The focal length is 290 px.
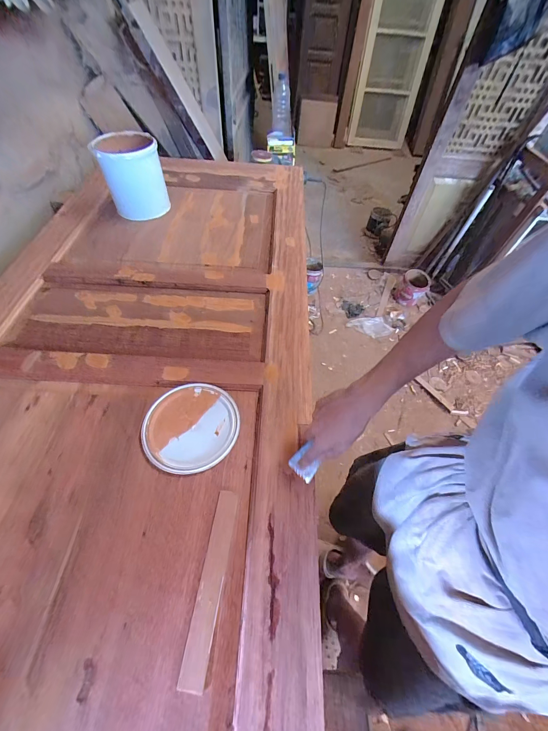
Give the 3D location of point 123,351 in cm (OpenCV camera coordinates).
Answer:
(-34.0, -3.2, 65.7)

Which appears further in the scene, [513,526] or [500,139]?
[500,139]

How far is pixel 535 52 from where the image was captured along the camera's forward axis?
1.417 m

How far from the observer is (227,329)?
70.5 cm

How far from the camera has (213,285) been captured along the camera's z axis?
791 mm

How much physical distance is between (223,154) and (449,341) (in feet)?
5.714

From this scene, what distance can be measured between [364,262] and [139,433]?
235.7cm

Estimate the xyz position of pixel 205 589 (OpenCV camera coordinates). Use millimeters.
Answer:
(-99, 321, 419)

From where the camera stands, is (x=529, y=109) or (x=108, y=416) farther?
(x=529, y=109)

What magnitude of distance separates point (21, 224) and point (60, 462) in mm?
962

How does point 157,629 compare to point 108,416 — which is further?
point 108,416

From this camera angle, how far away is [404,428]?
1.561 metres

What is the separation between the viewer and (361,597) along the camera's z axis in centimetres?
107.7

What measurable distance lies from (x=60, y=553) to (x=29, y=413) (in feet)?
0.873

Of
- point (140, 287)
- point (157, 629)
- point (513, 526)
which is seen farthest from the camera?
point (140, 287)

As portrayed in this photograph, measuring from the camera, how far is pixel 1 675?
0.363 m

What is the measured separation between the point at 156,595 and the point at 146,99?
1.954 m

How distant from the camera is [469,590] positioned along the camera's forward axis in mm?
351

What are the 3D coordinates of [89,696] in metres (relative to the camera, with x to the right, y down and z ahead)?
(-0.226, 0.406, 0.357)

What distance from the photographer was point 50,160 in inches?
45.55

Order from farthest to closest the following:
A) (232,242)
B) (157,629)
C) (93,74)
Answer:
(93,74) → (232,242) → (157,629)

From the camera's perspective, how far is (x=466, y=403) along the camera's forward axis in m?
1.625

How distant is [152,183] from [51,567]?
1018 millimetres
